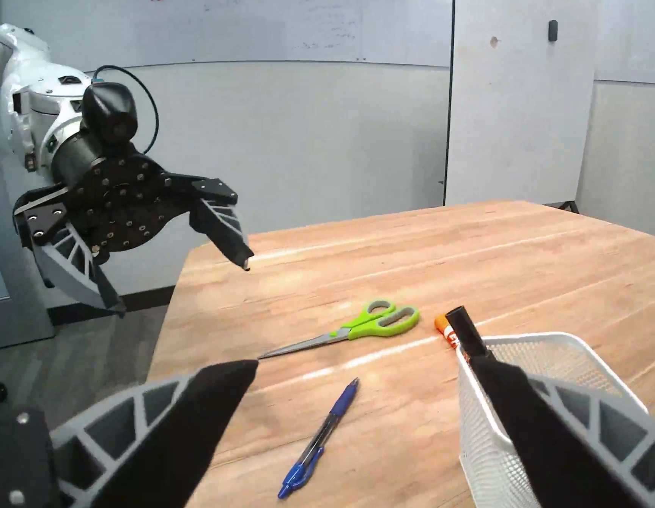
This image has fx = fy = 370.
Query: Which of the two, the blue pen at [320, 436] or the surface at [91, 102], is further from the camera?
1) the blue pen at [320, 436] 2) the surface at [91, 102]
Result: 1
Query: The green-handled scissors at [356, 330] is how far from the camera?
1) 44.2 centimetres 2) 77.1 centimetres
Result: 1
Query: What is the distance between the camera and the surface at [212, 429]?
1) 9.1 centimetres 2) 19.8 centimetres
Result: 1
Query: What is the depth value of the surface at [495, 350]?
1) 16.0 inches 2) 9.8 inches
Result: 2
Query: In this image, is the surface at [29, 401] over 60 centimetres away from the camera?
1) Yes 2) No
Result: 1
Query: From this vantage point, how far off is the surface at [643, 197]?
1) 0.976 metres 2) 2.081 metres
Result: 2
